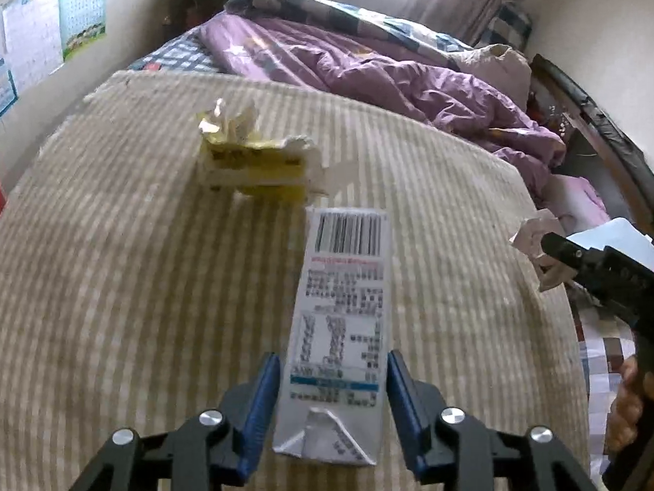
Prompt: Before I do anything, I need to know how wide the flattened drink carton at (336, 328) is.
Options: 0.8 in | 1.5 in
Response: 1.5 in

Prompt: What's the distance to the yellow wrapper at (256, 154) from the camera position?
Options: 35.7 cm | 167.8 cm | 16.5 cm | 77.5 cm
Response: 16.5 cm

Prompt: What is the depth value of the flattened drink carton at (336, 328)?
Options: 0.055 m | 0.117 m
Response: 0.117 m

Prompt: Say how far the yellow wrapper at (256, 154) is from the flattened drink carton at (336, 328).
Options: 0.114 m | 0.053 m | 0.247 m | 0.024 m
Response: 0.114 m

